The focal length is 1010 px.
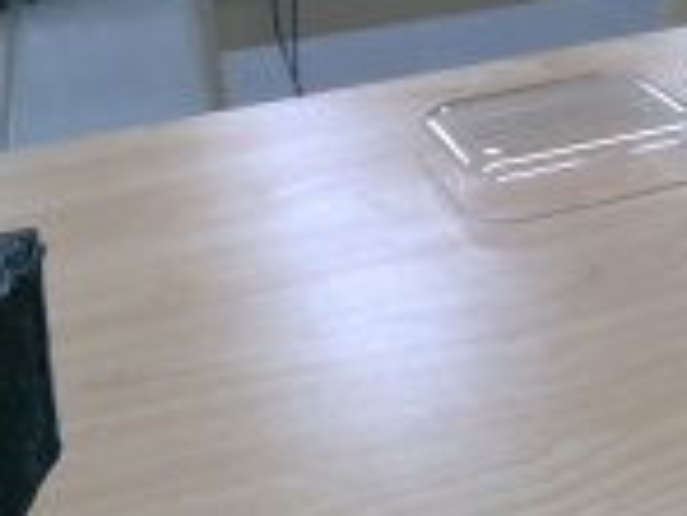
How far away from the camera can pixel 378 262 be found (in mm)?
461

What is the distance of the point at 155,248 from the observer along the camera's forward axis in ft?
1.624

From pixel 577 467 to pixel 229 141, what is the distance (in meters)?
0.325

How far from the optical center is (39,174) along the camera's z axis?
1.918 feet

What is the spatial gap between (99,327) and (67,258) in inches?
2.78

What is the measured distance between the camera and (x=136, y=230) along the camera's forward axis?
512 millimetres

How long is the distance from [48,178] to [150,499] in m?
0.281

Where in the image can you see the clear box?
(568, 141)

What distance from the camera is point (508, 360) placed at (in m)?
0.389

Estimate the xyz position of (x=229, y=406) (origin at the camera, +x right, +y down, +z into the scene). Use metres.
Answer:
(-0.043, 0.057, 0.384)

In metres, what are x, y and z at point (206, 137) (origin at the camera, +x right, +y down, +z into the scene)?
(-0.081, -0.071, 0.601)

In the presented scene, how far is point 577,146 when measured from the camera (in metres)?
0.526

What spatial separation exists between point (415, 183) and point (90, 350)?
18.9cm

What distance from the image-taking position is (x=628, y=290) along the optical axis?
0.420 metres

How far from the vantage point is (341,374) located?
393mm
